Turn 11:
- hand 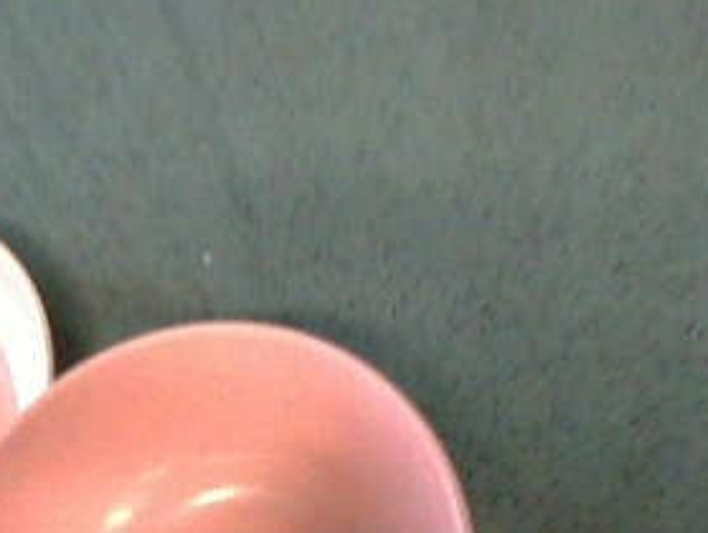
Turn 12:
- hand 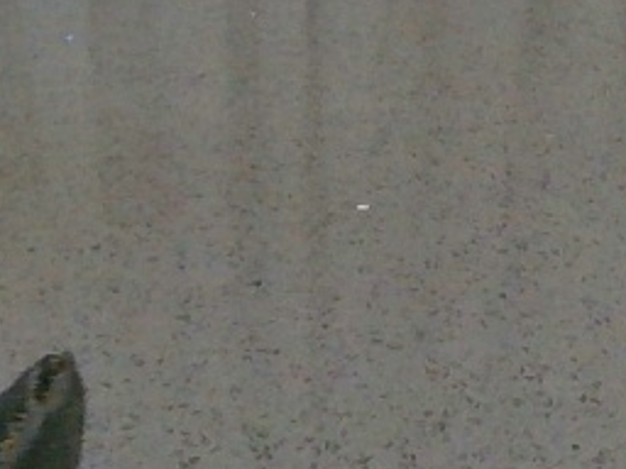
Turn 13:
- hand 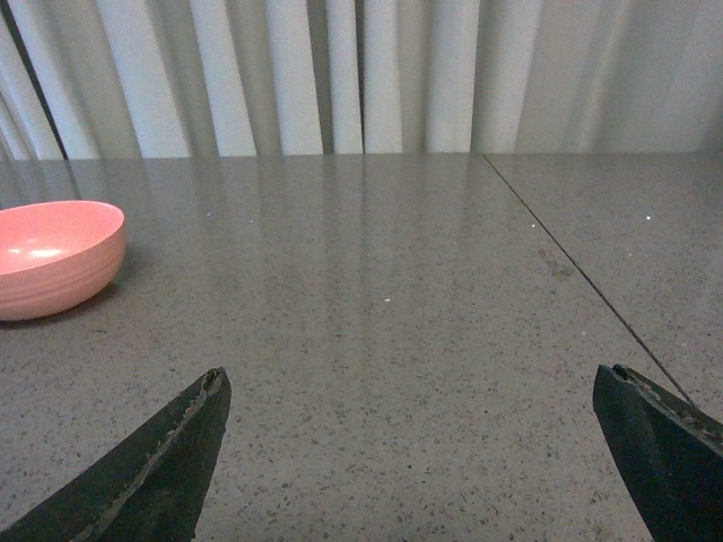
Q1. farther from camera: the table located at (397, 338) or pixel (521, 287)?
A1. Pixel (521, 287) is further.

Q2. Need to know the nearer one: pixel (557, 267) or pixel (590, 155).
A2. Pixel (557, 267).

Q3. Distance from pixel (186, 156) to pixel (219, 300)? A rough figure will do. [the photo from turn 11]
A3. Approximately 73 millimeters.

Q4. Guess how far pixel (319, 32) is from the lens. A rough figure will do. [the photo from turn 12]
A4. It's about 492 millimeters away.

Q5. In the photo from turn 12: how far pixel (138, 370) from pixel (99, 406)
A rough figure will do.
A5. It's about 17 millimeters.

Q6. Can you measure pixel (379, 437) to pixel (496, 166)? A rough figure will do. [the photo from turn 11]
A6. Straight line: 140 millimeters.

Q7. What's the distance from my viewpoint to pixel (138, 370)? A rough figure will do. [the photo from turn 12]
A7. Maybe 288 millimeters.

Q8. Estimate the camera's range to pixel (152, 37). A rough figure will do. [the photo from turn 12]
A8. 489 millimeters.

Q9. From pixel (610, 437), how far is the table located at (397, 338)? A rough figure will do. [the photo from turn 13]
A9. Approximately 222 millimeters.

